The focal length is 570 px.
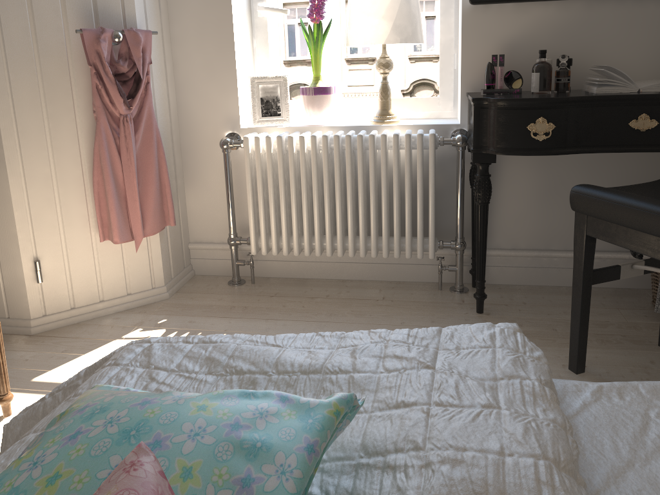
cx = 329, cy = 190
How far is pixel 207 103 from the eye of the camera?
2.52 meters

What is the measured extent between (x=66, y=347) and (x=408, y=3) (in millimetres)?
1827

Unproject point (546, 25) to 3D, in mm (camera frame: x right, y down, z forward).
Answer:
(843, -640, 2211)

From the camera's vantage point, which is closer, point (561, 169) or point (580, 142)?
point (580, 142)

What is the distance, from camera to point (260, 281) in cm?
259

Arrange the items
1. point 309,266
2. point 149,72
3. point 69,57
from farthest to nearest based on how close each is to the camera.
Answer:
point 309,266 > point 149,72 > point 69,57

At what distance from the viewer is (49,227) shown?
7.00 ft

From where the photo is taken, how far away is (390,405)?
711 mm

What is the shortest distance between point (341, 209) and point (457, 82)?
2.64ft

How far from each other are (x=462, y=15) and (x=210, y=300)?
1.56 m

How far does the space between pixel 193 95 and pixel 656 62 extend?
189 cm

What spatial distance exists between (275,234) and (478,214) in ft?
2.79

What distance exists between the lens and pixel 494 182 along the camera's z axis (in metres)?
2.38

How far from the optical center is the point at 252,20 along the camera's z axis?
2.67m

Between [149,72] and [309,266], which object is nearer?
[149,72]

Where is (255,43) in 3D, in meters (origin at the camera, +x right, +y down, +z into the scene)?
(-0.35, -0.69, 2.69)

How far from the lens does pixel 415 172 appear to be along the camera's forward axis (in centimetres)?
243

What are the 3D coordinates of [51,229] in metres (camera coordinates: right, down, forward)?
(-1.05, 0.15, 2.14)

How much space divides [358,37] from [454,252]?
0.99 m

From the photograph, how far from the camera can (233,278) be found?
2564 mm

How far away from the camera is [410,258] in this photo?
7.71 feet

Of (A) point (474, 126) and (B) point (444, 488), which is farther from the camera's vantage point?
(A) point (474, 126)

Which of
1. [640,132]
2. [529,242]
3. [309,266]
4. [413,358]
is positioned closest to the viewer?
[413,358]
